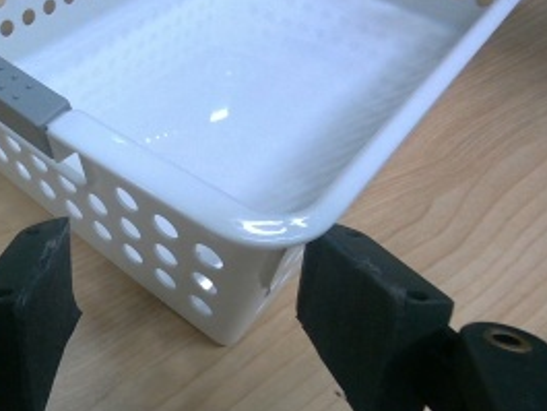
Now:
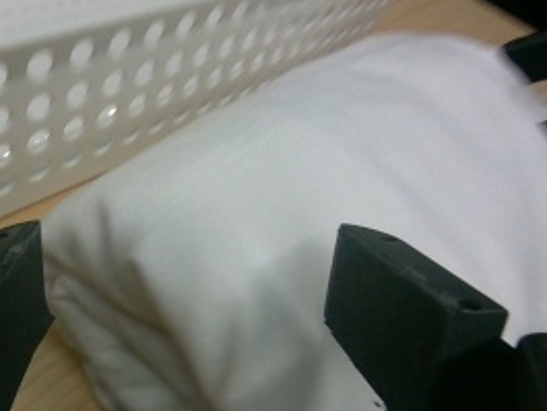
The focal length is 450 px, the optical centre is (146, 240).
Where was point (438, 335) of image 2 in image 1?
on the gripper
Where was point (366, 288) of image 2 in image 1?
on the gripper
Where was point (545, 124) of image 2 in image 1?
out of view
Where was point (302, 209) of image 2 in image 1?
out of view
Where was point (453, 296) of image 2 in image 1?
on the gripper
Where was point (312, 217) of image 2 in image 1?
out of view
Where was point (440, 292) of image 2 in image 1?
on the gripper
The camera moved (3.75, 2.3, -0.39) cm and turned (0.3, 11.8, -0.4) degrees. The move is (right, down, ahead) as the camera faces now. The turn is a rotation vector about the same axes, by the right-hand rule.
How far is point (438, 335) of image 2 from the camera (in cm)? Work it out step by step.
In image 1: it moves with the camera, so can't triangulate
Depth ~ 6.7 cm
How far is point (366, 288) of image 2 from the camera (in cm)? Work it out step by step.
In image 1: it moves with the camera, so can't triangulate
Depth ~ 8.3 cm
